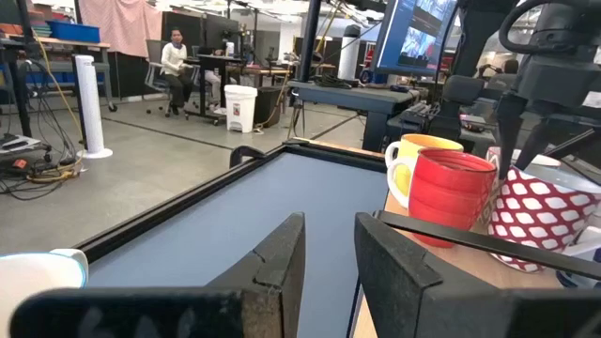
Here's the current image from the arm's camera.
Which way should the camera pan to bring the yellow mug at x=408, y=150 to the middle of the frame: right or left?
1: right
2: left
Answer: 1
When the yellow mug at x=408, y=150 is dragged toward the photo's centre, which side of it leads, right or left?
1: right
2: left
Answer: 2
